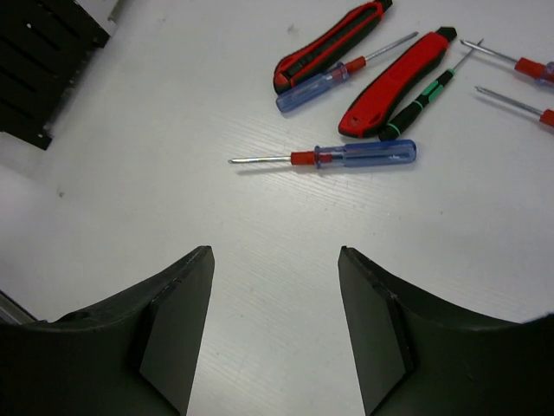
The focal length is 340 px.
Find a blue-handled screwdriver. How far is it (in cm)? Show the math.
Position in the image: (345, 157)
Edge pixels: (255, 163), (416, 150)
Span in the image = sqrt((416 - 255)**2 + (163 - 150)**2) = 162 px
Physical span ~ 16.1 cm
Depth = focal length * physical span / span in the image = 340 * 16.1 / 162 = 33.8 cm
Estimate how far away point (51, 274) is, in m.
0.403
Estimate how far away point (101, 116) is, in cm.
45.0
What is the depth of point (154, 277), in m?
0.105
